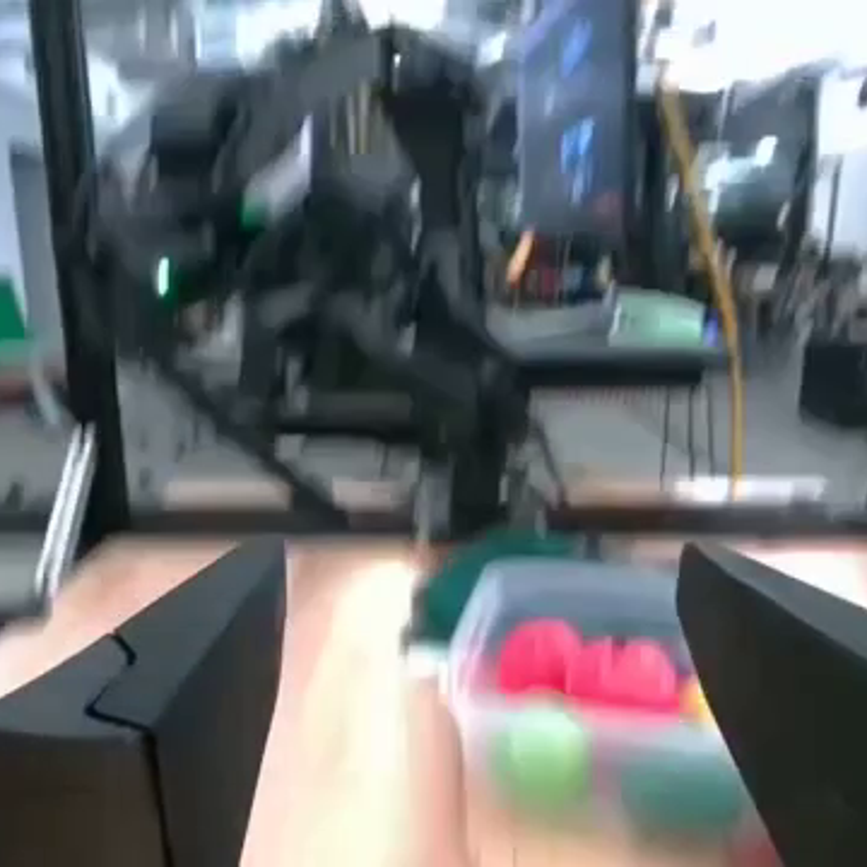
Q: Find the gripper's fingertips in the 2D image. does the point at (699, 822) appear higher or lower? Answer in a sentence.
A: In the 2D image, the point at (699, 822) appears lower than the gripper's fingertips.
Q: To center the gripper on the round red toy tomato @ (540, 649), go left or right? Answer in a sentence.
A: The round red toy tomato @ (540, 649) is positioned to the gripper's right.
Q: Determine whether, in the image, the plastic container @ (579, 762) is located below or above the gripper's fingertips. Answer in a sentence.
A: The plastic container @ (579, 762) appears below the gripper's fingertips in the image.
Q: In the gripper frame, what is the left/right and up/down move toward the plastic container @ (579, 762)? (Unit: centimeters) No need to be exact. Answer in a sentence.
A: The in-plane displacement between the gripper axis and the plastic container @ (579, 762) amounts to 7 centimetres right and 20 centimetres down.
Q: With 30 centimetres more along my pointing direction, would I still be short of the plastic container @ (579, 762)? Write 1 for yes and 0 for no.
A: 0
